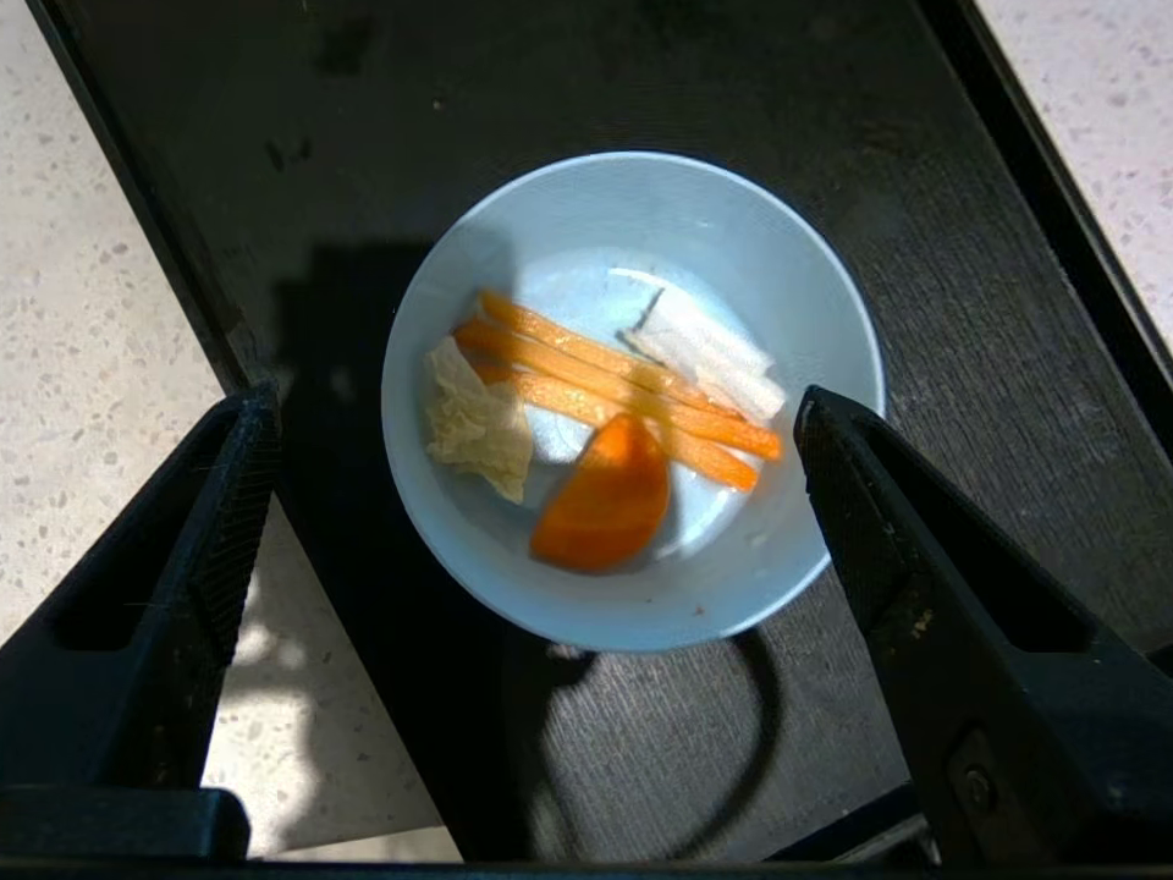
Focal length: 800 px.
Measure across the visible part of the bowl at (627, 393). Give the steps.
Actual size ≈ 12.2 cm
Edges: (540, 635), (711, 165)
Size in the image = sqrt((711 - 540)^2 + (635 - 165)^2) = 500 px
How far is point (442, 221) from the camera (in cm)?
24.3
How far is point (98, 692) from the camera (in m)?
0.07
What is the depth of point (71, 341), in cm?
24.5
